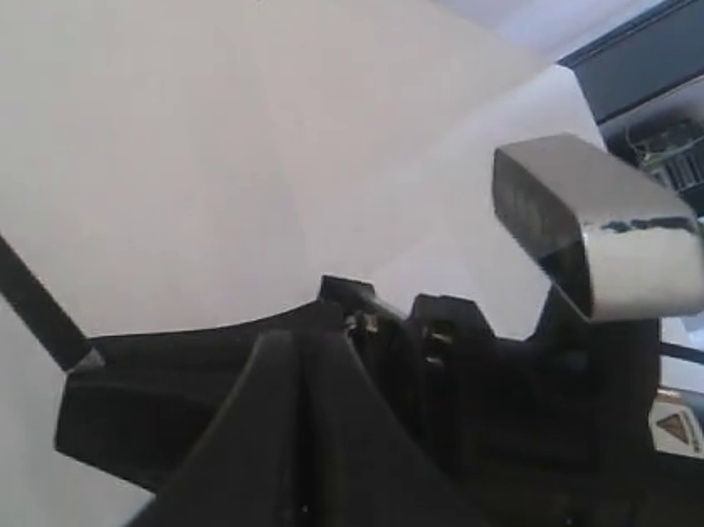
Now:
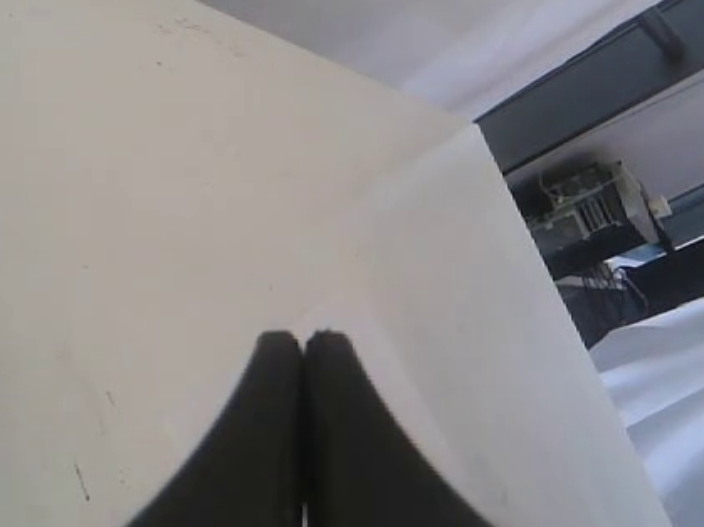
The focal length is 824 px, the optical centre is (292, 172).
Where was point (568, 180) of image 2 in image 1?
[657, 136]
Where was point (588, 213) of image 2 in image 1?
[677, 172]
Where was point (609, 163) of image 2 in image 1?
[701, 119]
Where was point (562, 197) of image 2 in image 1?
[649, 153]
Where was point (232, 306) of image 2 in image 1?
[328, 241]
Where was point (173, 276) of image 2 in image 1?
[272, 208]
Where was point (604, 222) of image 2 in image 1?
[692, 181]
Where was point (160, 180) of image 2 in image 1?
[259, 113]
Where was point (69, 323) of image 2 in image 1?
[175, 248]
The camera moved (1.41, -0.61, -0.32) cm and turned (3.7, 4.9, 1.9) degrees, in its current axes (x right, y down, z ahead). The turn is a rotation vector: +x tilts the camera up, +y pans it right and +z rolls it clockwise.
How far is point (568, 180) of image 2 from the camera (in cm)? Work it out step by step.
Same point in image 1: (657, 136)
Lens distortion: small
With the camera's turn undone = (657, 136) rotated by (-3.7, -4.9, -1.9) degrees = (575, 179)
Shift in x = 575 - 568 = 7 px, too small to triangulate
Depth ≈ 255.2 cm
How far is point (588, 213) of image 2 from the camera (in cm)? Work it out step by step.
Same point in image 1: (677, 172)
Lens distortion: small
With the camera's turn undone = (677, 172) rotated by (-3.7, -4.9, -1.9) degrees = (595, 213)
Shift in x = 595 - 588 = 7 px, too small to triangulate
Depth ≈ 249.3 cm
